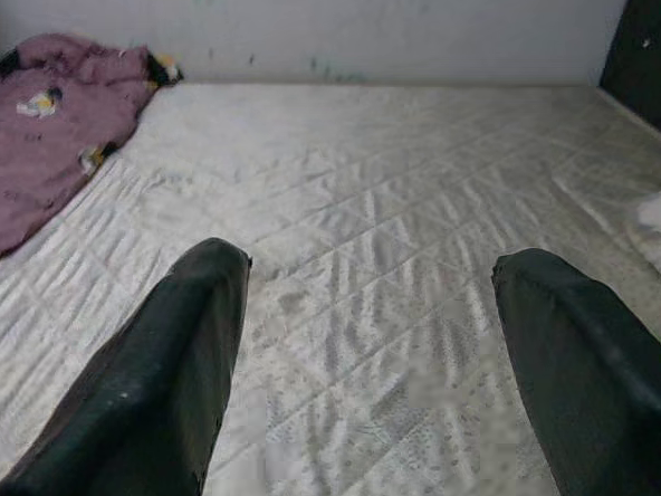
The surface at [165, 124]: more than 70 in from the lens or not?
Nope.

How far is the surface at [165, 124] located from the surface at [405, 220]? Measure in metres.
0.67 m.

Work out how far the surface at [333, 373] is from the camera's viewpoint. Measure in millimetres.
544 mm.

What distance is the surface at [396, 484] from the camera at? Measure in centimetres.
44 cm.

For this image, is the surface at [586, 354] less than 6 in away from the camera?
Yep.

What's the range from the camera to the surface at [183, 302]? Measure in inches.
3 in.

